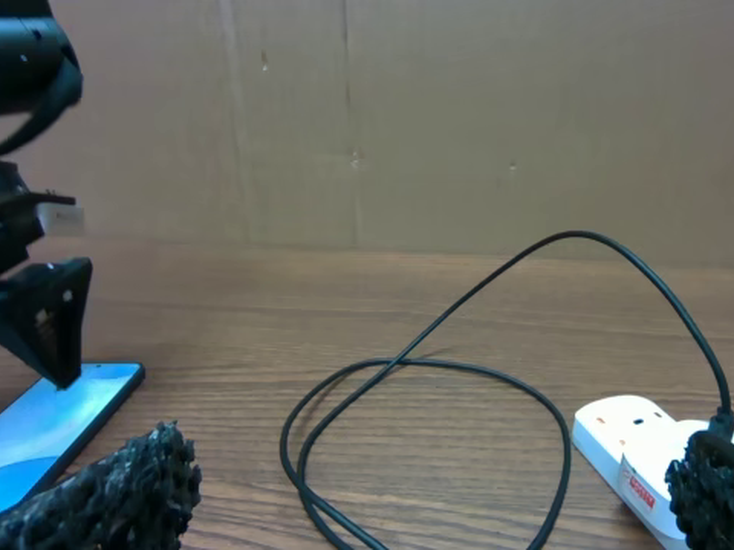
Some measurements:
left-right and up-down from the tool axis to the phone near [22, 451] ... left 27.7 cm; down 16.9 cm
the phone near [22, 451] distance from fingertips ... 36.7 cm
